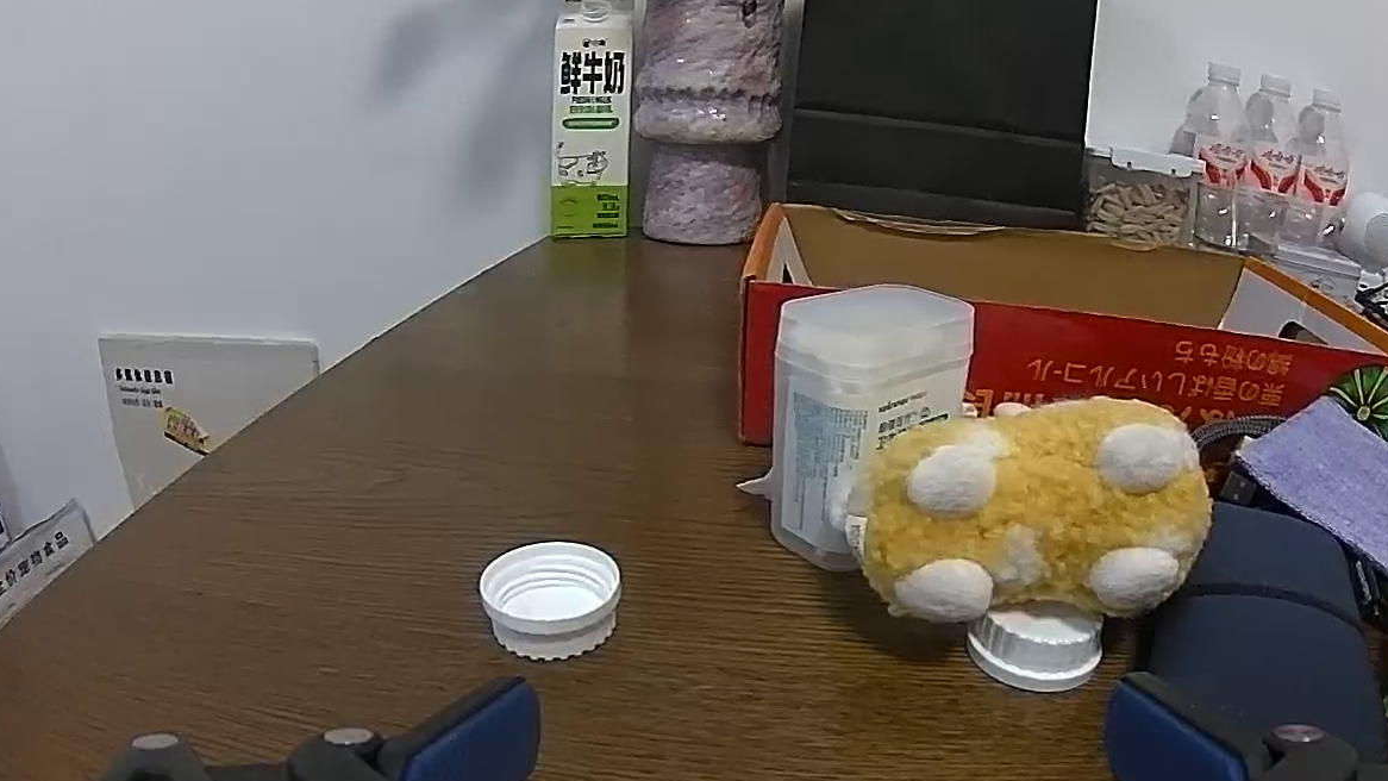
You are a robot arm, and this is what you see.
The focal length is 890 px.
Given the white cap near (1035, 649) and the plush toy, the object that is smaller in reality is the white cap.
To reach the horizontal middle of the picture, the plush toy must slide left.
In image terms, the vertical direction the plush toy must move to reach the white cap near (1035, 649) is down.
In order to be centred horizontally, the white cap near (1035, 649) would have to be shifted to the left.
